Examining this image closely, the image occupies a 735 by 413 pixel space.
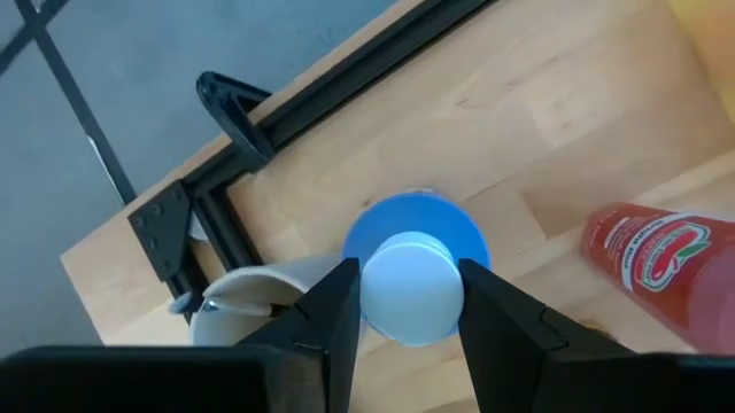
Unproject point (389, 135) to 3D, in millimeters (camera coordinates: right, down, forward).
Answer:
(13, -51, 256)

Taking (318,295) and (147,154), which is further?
(147,154)

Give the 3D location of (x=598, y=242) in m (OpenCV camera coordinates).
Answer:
(0.124, 0.018, 0.200)

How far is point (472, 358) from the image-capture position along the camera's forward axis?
0.088 m

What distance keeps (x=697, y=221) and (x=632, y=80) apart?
0.370 ft

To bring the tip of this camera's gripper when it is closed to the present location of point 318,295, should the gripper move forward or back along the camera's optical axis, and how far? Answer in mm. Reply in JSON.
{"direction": "back", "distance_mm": 30}

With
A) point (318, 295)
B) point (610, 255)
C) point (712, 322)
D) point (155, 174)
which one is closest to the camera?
point (318, 295)

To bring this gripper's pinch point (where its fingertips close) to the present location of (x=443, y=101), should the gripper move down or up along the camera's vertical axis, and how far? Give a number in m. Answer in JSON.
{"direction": "up", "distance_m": 0.091}

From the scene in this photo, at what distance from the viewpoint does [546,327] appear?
6.6cm

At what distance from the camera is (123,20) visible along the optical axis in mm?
1299

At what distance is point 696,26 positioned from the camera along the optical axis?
0.203 metres

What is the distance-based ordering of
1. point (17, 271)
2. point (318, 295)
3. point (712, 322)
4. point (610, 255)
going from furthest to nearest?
point (17, 271)
point (610, 255)
point (712, 322)
point (318, 295)

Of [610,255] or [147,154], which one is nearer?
[610,255]

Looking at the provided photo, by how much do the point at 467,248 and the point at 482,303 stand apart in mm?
38

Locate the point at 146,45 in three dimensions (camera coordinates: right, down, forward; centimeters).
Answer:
(-78.3, -57.6, 128.3)

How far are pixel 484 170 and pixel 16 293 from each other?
2088 mm

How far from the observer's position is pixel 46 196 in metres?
1.466

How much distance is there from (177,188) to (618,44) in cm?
30.7

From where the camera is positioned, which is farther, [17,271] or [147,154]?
[17,271]

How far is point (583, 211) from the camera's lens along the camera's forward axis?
0.229m

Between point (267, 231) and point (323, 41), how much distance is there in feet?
3.243

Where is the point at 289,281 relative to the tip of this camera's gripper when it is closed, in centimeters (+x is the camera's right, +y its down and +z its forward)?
(-4.6, 1.3, 5.7)

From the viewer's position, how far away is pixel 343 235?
271 millimetres

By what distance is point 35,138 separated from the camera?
145.7cm

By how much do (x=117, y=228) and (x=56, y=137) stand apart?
151.7cm

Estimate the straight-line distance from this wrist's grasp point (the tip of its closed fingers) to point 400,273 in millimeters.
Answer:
16

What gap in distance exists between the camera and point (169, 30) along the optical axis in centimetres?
125.4
